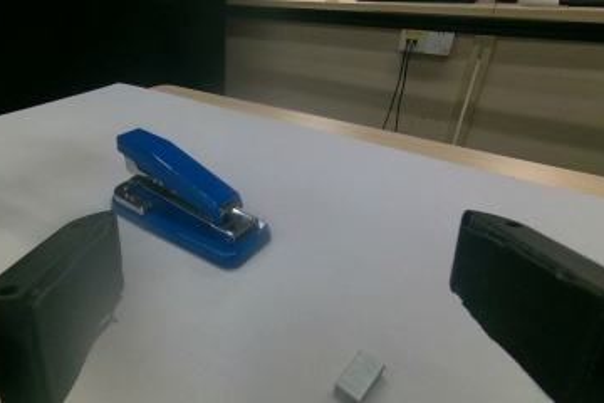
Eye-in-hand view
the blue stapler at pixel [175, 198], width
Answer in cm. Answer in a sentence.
A grasp on the blue stapler at pixel [175, 198] requires a jaw opening of about 5.7 cm.
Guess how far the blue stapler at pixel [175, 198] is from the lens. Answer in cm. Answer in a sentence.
The camera sees the blue stapler at pixel [175, 198] at a depth of 26.6 cm.
